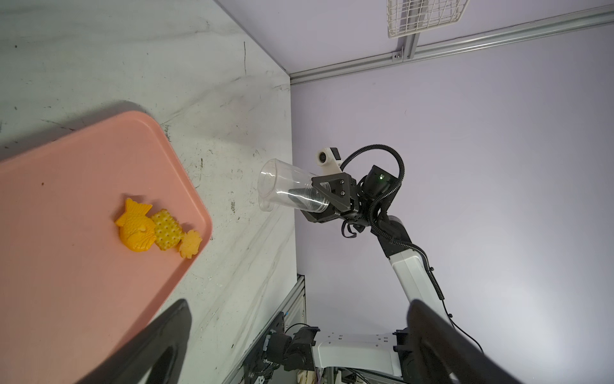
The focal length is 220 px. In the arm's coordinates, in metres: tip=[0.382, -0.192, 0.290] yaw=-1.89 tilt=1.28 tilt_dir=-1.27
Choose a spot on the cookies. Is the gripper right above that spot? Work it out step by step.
Cookies: pixel (159, 229)
Where the gripper would land: (16, 266)
Gap right in the image ≈ 0.116 m
Gap up in the image ≈ 0.026 m
Image right, in the arm's axes = (cos(yaw), sin(yaw)) = (cos(-1.89), sin(-1.89)) = (-0.314, -0.949)
Image up, in the arm's axes = (-sin(yaw), cos(yaw)) = (0.949, -0.314)
Move = gap right × image right + gap up × image up = 0.116 × (-0.314, -0.949) + 0.026 × (0.949, -0.314) = (-0.012, -0.118) m
Target = tip + move = (0.382, -0.192) + (-0.012, -0.118) = (0.370, -0.310) m
Distance to move = √((-0.012)² + (-0.118)²) = 0.119 m
Lined up (within 0.02 m)? 0.119 ≥ 0.02, so no
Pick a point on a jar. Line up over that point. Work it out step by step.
Jar: pixel (283, 190)
Where the gripper would land: (16, 266)
Gap right in the image ≈ 0.202 m
Gap up in the image ≈ 0.078 m
Image right, in the arm's axes = (cos(yaw), sin(yaw)) = (cos(-1.89), sin(-1.89)) = (-0.314, -0.949)
Image up, in the arm's axes = (-sin(yaw), cos(yaw)) = (0.949, -0.314)
Move = gap right × image right + gap up × image up = 0.202 × (-0.314, -0.949) + 0.078 × (0.949, -0.314) = (0.011, -0.216) m
Target = tip + move = (0.382, -0.192) + (0.011, -0.216) = (0.393, -0.408) m
Distance to move = √(0.011² + (-0.216)²) = 0.216 m
Lined up to begin with (within 0.02 m)? 0.216 ≥ 0.02, so no
